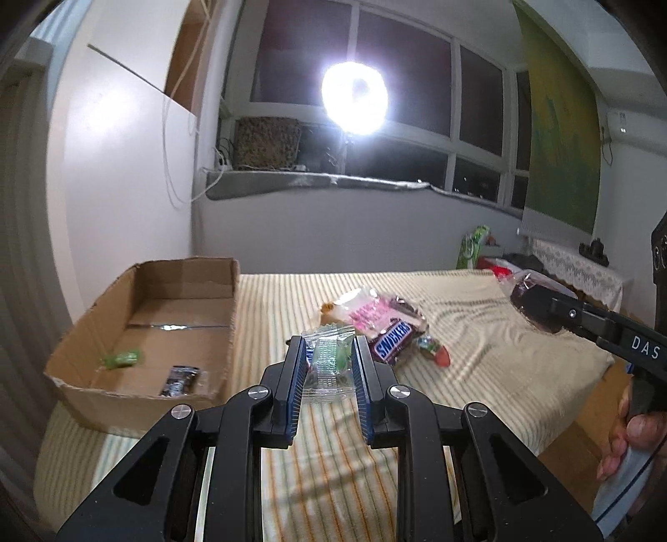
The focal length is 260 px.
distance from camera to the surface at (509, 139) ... 1.68 m
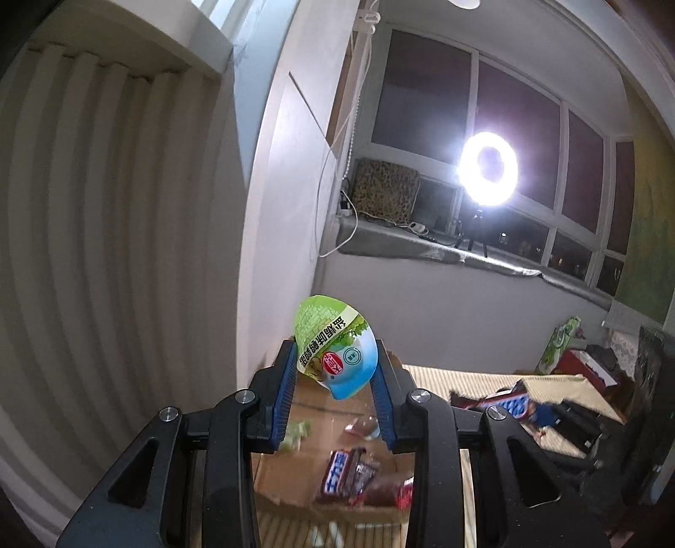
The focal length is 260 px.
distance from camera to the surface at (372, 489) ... 0.18 m
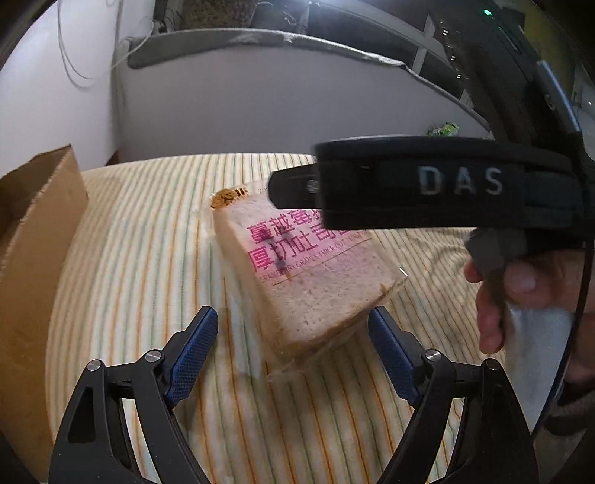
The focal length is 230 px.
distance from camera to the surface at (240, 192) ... 0.14 m
